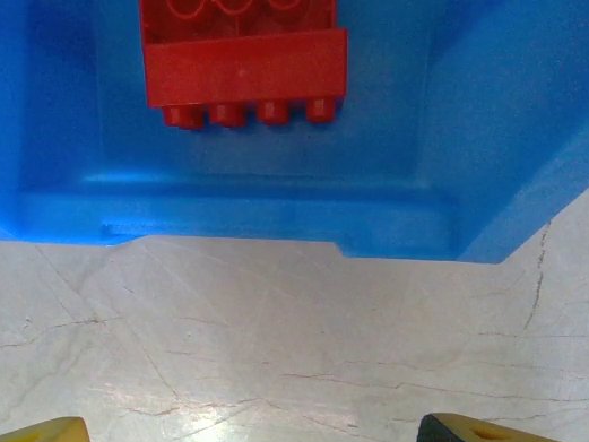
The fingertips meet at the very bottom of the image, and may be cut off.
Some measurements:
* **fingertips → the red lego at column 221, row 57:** 111 millimeters
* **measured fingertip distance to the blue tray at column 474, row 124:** 92 millimeters
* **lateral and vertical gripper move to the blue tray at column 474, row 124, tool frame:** right: 55 millimeters and up: 57 millimeters
